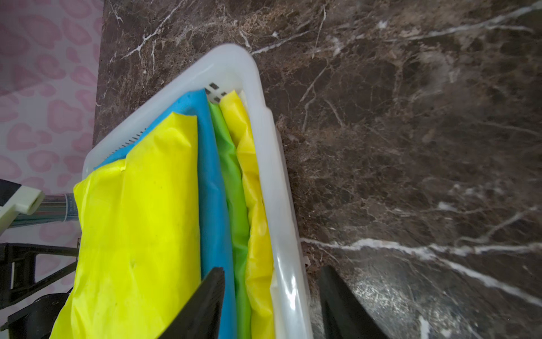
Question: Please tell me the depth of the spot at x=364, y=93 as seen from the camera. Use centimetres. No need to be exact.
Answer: 19 centimetres or so.

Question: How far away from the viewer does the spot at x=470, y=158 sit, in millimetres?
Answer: It's roughly 149 millimetres from the lens.

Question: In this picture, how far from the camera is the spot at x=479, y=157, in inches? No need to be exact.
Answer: Close to 6 inches.

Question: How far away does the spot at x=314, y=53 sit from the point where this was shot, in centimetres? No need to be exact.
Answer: Its depth is about 22 centimetres.

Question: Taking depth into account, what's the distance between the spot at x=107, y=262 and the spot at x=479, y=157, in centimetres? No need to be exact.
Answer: Around 32 centimetres, point to point.

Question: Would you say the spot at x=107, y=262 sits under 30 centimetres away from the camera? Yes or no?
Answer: yes

